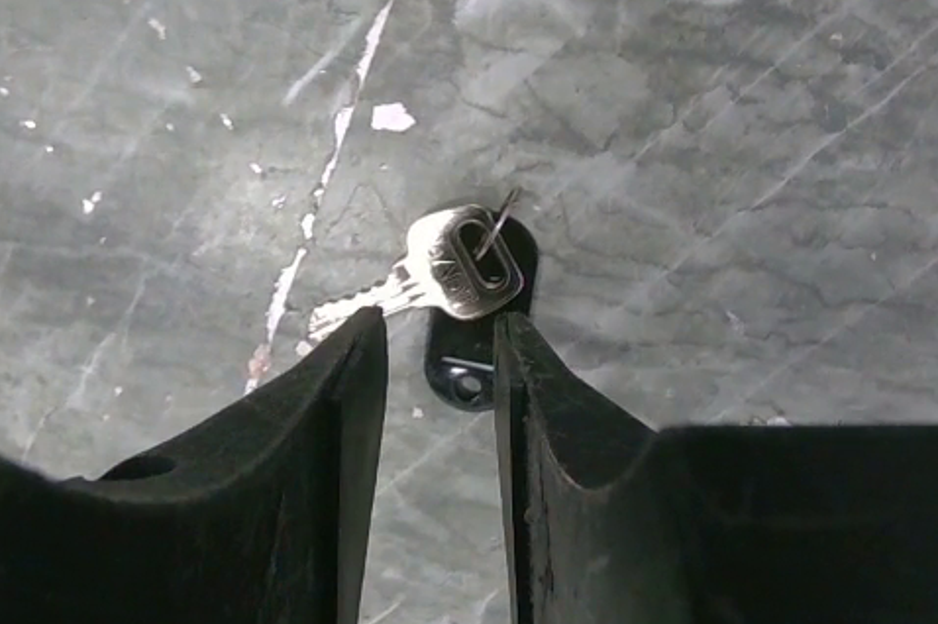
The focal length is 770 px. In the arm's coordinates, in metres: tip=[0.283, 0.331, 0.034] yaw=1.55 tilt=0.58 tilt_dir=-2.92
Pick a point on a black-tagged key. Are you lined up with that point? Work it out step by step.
Black-tagged key: pixel (466, 263)
Spot straight below the gripper: (469, 280)
Error right in the picture ≈ -0.001 m
Error up in the picture ≈ 0.003 m
Picture right, in the arm's axes = (cos(yaw), sin(yaw)) = (cos(1.55), sin(1.55)) = (0.021, 1.000)
Picture up, in the arm's axes = (-sin(yaw), cos(yaw)) = (-1.000, 0.021)
Move = error right × picture right + error up × picture up = -0.001 × (0.021, 1.000) + 0.003 × (-1.000, 0.021) = (-0.003, -0.001) m
Target = tip + move = (0.283, 0.331) + (-0.003, -0.001) = (0.280, 0.330) m
Length of the move = √((-0.003)² + (-0.001)²) = 0.003 m
Lined up (within 0.02 m)? 0.003 < 0.02, so yes
